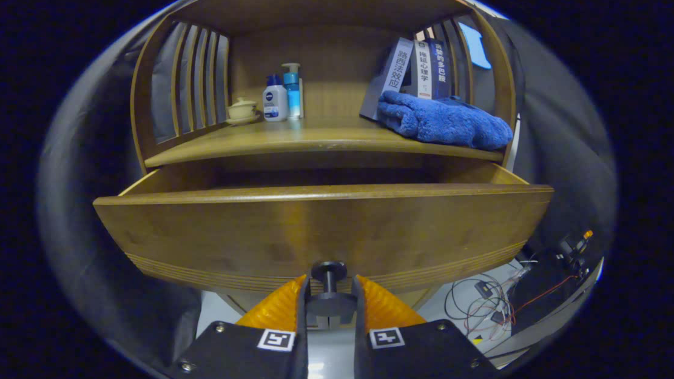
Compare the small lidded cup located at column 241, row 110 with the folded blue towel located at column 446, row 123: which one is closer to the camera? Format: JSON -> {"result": "folded blue towel"}
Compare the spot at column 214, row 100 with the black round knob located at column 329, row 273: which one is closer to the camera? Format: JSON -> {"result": "black round knob located at column 329, row 273"}
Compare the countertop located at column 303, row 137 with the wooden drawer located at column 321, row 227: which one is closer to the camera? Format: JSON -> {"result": "wooden drawer"}
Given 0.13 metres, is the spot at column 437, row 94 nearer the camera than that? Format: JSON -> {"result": false}
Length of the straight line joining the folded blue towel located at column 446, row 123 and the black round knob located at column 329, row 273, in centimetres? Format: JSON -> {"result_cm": 20.9}
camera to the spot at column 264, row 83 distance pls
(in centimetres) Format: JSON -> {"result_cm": 44.6}
